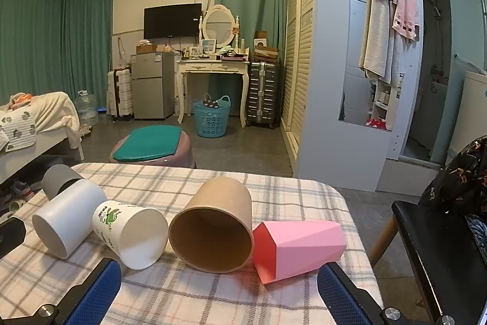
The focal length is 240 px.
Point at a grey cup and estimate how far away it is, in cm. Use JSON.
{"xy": [58, 178], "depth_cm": 29.6}
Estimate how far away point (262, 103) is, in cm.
228.7
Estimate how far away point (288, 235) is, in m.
0.22
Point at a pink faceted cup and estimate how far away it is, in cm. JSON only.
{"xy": [297, 250], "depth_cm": 21.3}
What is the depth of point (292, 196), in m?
0.39
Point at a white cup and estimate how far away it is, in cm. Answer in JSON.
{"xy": [67, 215], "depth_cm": 24.0}
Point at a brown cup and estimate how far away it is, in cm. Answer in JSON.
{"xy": [216, 226], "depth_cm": 31.2}
